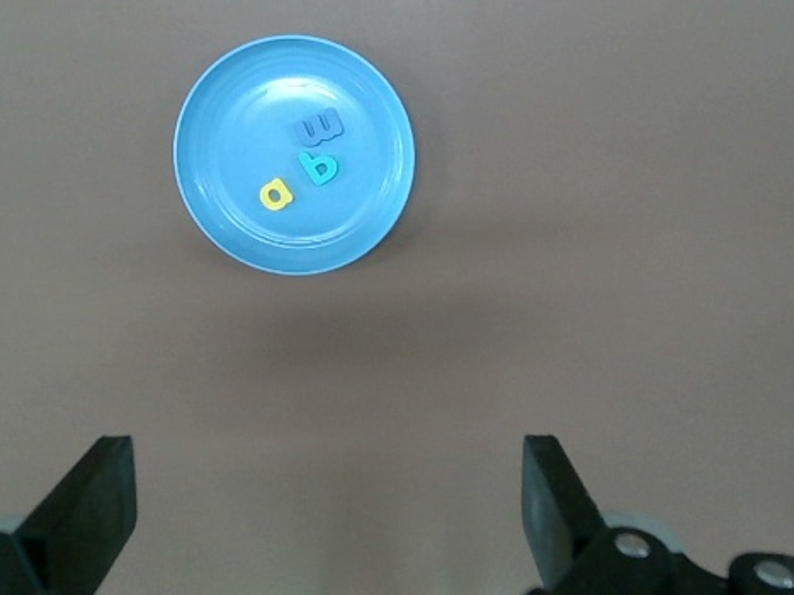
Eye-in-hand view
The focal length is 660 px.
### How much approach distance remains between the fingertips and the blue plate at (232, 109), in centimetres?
39.5 centimetres.

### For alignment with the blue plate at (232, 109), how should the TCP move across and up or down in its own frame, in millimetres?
Left by 107 millimetres, up by 104 millimetres.

